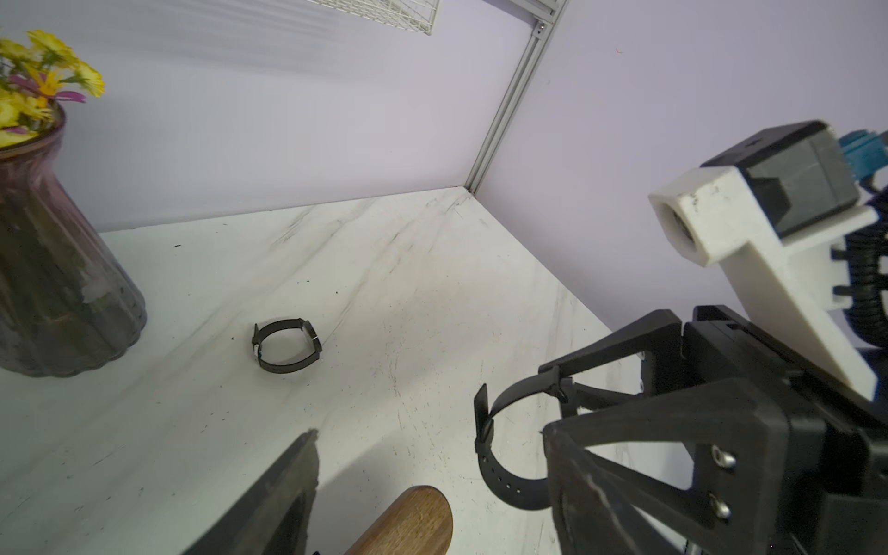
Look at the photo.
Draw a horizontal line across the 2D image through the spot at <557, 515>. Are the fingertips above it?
yes
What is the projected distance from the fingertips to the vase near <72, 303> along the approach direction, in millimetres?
156
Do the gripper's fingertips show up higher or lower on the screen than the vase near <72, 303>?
lower
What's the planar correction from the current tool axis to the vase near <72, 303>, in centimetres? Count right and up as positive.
(-29.9, -4.8)
